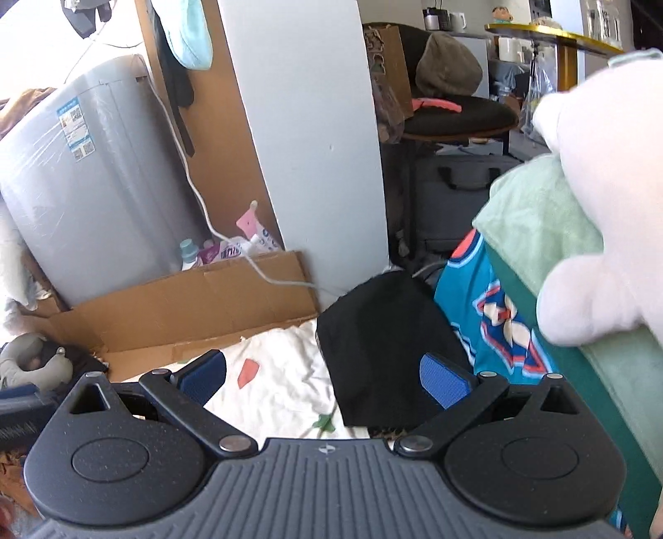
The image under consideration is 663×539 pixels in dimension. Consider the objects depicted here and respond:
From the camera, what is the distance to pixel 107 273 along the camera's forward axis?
27.40 inches

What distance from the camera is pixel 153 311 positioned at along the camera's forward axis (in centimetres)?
75.6

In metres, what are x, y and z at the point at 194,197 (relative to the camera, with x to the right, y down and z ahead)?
(-0.418, -0.260, 0.885)

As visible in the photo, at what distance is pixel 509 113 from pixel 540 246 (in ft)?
2.201

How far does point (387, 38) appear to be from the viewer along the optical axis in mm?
499

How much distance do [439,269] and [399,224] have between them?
7.99 inches

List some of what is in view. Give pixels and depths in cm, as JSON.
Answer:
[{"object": "teal jersey", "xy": [473, 290], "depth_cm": 48.1}]

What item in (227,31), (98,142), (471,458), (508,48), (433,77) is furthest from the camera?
(508,48)

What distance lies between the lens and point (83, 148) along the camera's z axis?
0.487 metres

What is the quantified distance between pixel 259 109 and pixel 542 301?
0.520m

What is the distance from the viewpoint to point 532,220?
31.0cm

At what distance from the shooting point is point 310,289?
0.757m

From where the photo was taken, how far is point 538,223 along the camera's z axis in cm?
29.9

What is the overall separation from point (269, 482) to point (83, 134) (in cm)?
77.7

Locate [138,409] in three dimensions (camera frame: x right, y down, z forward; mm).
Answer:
(-58, 40, 75)

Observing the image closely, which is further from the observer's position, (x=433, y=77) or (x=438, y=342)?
(x=433, y=77)

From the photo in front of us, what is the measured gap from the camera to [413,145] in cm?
68.7

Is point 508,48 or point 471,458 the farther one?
point 508,48
